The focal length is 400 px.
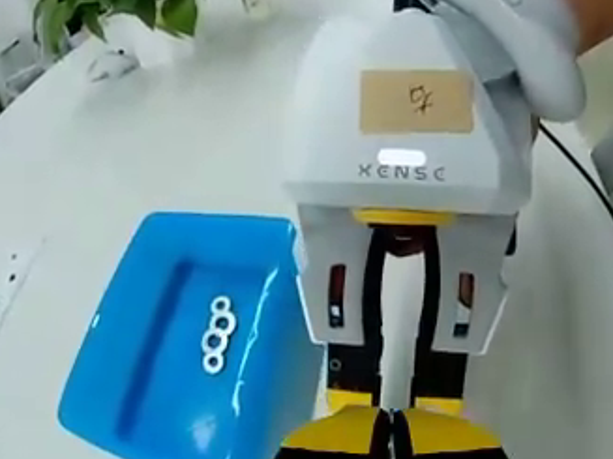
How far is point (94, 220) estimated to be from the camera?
38.2cm

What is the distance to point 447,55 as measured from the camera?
3.14 inches

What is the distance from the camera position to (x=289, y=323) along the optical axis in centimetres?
25.8

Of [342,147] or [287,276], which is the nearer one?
[342,147]

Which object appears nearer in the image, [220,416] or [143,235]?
[220,416]

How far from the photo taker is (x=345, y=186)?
0.087 metres

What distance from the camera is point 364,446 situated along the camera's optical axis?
0.084 metres

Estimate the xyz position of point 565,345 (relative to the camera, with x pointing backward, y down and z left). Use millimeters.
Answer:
(-210, 78, -165)

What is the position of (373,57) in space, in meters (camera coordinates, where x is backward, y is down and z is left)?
(-0.085, -0.040, -0.014)

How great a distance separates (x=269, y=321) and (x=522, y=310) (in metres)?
0.167

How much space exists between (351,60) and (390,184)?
0.103 feet

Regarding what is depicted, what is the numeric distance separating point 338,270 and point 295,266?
108 mm

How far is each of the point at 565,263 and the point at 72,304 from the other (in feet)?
1.360

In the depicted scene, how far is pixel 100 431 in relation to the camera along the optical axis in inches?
7.89

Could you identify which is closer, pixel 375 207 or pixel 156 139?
pixel 375 207

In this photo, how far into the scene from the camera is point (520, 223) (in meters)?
0.281

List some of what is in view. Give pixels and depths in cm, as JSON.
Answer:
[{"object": "blue container", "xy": [139, 407], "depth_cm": 23.6}]

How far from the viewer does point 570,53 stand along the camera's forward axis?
0.233ft
